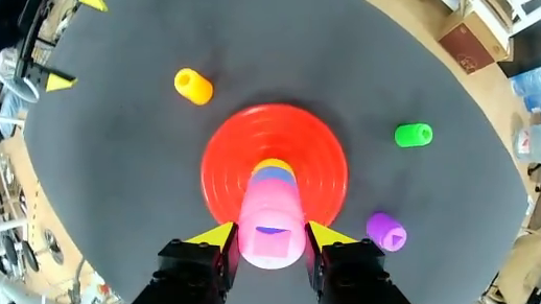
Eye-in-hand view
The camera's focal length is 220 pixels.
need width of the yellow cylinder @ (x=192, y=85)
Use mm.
30 millimetres

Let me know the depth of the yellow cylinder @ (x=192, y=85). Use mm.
218 millimetres

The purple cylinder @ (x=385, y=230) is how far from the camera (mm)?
213 millimetres

